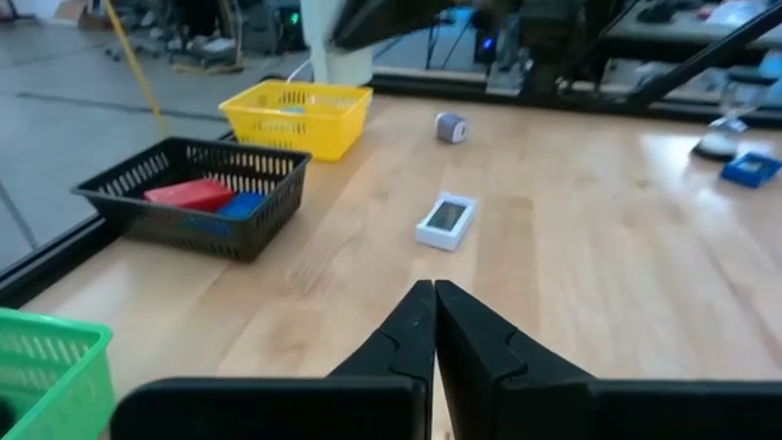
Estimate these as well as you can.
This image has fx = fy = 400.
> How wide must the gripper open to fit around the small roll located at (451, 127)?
It measures about 3.8 cm.
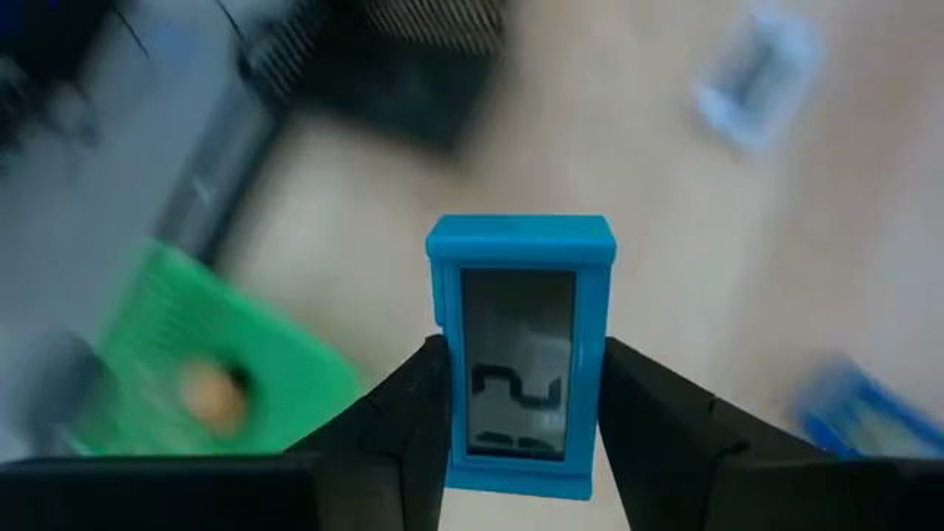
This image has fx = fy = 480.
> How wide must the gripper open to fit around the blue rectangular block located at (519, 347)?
It measures about 3.0 cm.
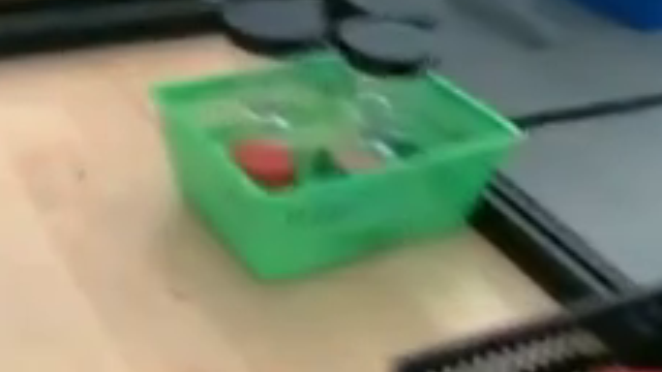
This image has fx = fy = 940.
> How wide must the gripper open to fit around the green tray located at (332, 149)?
It measures about 9.8 cm.
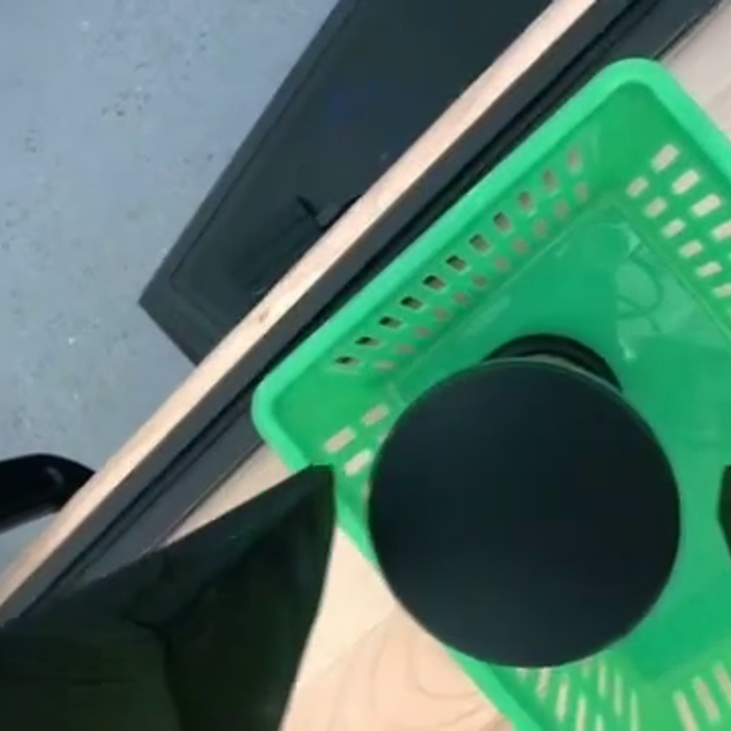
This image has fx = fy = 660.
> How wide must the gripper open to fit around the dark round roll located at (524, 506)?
It measures about 4.6 cm.
